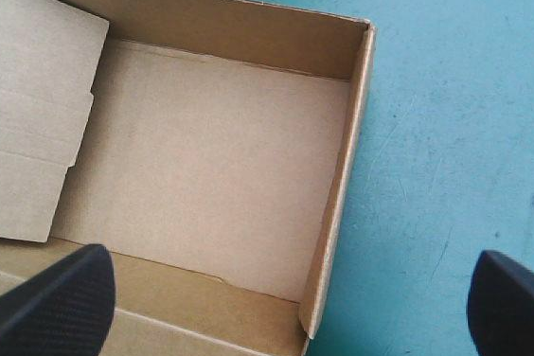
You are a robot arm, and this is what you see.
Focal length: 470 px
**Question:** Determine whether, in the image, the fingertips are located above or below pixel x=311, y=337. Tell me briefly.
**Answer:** The fingertips appear above pixel x=311, y=337 in the image.

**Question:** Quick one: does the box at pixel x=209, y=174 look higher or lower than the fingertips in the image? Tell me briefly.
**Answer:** The box at pixel x=209, y=174 is higher in the image.

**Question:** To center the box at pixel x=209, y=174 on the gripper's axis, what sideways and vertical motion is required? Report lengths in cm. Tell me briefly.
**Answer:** The gripper should go 6.6 centimetres left and 7.5 centimetres down.

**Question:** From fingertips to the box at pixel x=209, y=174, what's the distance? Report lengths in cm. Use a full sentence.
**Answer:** The distance separating the box at pixel x=209, y=174 from the fingertips is 26.7 centimetres.

